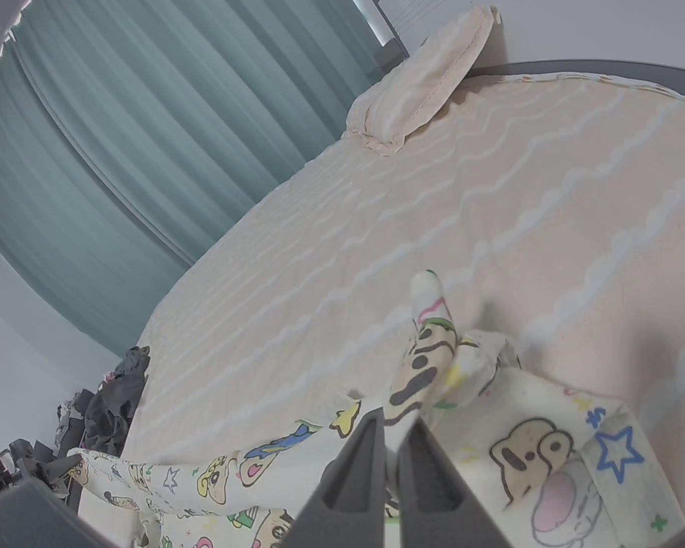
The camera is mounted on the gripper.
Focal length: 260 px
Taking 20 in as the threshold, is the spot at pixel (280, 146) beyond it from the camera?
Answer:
yep
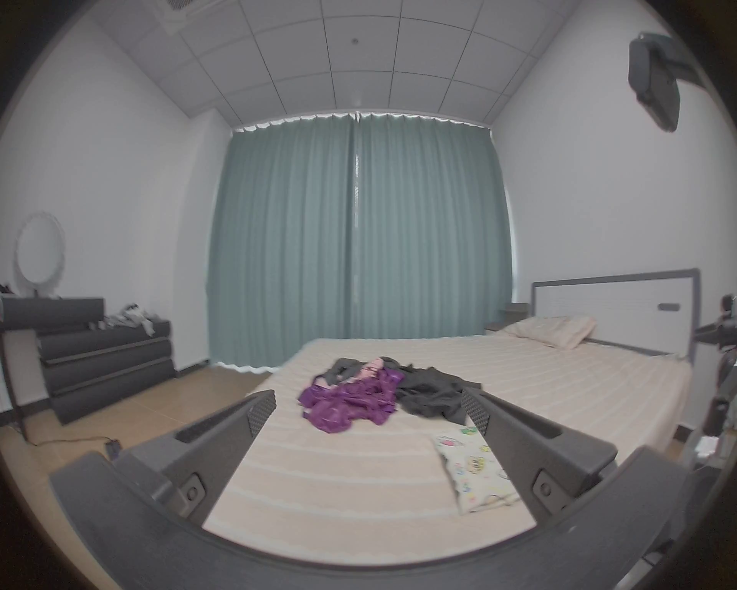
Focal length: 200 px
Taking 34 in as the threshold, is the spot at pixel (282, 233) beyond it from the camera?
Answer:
yep
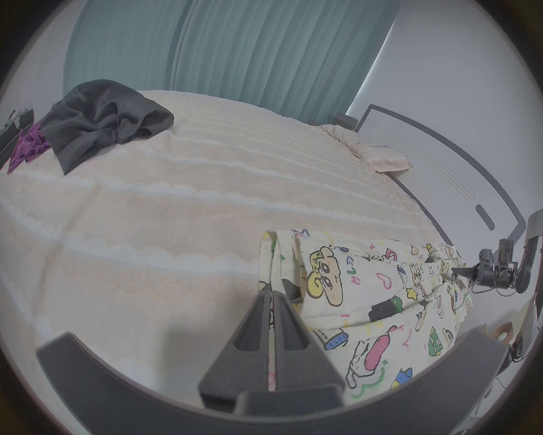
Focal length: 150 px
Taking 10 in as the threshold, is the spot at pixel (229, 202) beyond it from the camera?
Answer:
nope
